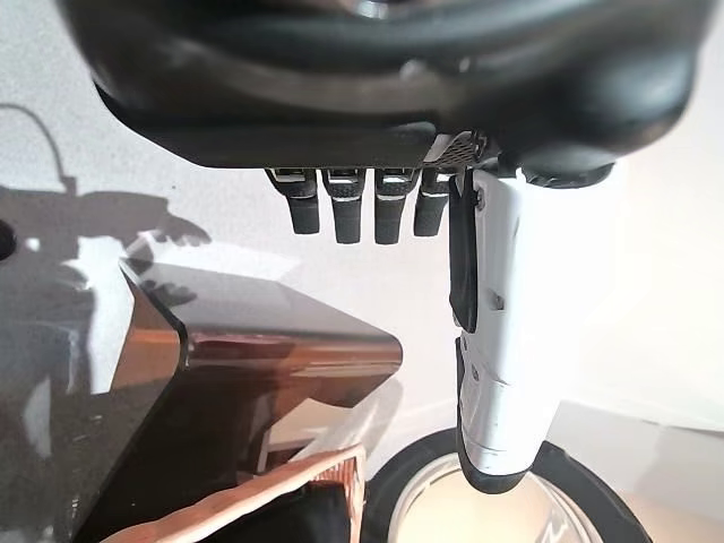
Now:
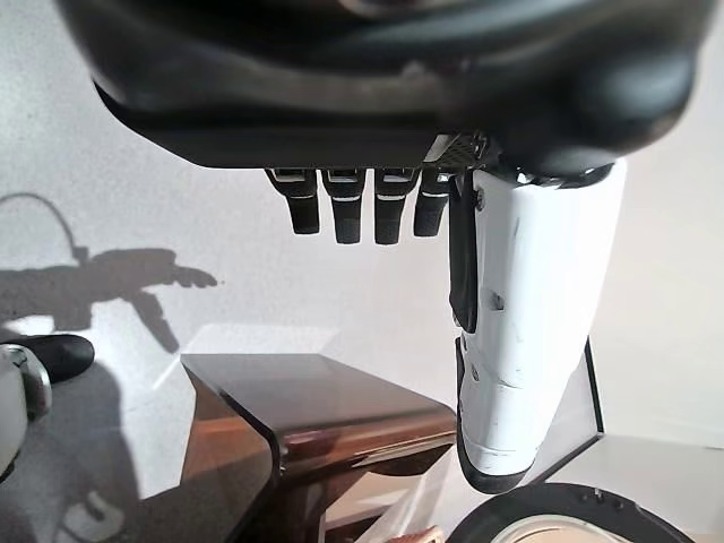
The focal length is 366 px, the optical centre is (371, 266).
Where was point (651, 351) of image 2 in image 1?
[611, 326]
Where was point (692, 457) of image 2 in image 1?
[630, 428]
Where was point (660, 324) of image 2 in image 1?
[625, 301]
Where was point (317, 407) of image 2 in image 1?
[248, 317]
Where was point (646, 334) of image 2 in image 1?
[610, 309]
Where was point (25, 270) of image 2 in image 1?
out of view
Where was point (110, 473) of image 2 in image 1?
[32, 368]
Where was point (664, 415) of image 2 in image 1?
[612, 388]
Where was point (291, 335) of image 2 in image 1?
[247, 257]
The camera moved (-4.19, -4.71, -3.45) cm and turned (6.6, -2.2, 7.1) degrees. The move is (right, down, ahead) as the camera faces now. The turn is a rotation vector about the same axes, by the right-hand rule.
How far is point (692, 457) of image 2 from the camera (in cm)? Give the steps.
Same point in image 1: (630, 428)
Lens distortion: small
With the camera's turn undone = (630, 428) rotated by (-6.6, 2.2, -7.1) degrees = (690, 449)
Parallax in y = 449 - 457 = -8 px, too small to triangulate
Depth ≈ 128.8 cm
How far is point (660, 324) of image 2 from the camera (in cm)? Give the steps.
Same point in image 1: (625, 301)
Lens distortion: small
With the camera's turn undone = (625, 301) rotated by (-6.6, 2.2, -7.1) degrees = (655, 312)
Parallax in y = 312 - 324 = -12 px
Pixels from centre = 312 - 266 = 46 px
Depth = (focal length * move down - pixels from centre * move ahead) / parallax = (366 * (-4.71) - 46 * (-3.45)) / (-12) = (-1723.86 - (-158.7)) / (-12) = -1565.16 / (-12) = 130.4 cm
